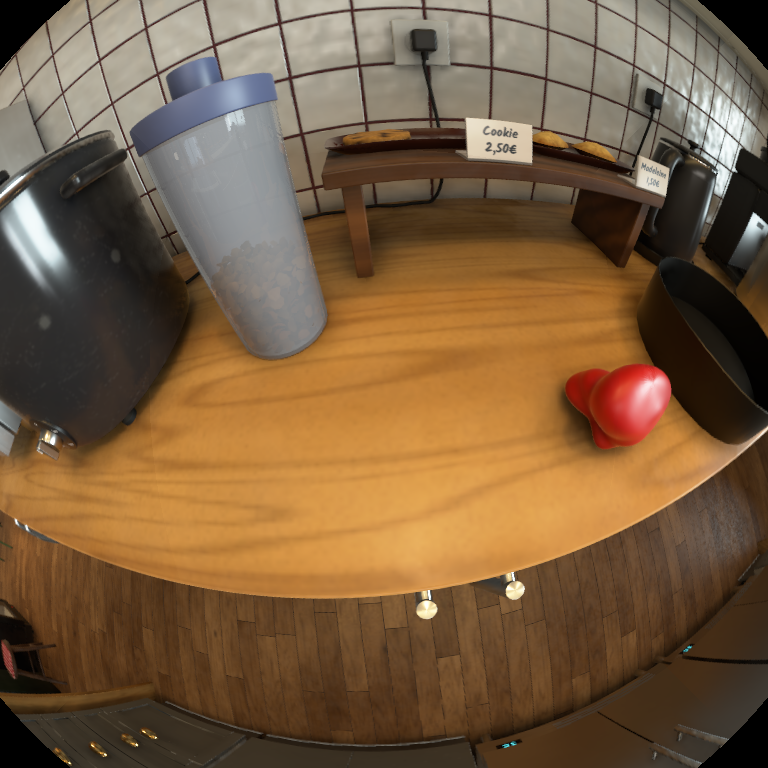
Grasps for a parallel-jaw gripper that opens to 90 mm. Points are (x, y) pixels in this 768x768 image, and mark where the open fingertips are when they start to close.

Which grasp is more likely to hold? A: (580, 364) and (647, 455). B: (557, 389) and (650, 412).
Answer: A

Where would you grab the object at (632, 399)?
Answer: [[619, 362], [623, 458]]

